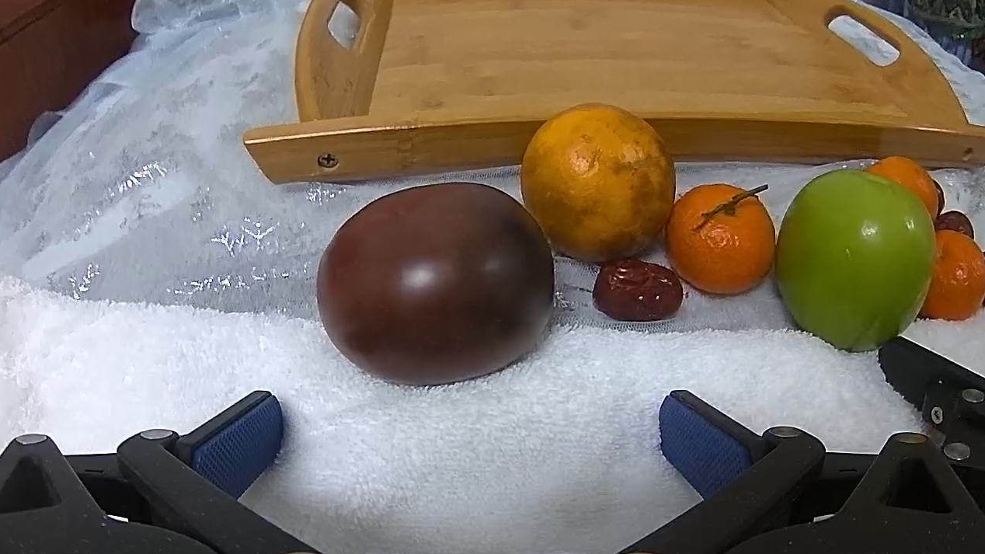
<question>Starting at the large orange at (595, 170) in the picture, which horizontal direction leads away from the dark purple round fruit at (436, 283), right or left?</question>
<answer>right</answer>
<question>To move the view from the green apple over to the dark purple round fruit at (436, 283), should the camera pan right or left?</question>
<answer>left</answer>
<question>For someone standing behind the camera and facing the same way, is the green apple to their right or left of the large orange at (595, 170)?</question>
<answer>right</answer>
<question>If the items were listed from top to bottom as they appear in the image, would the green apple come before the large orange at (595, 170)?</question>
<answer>no</answer>
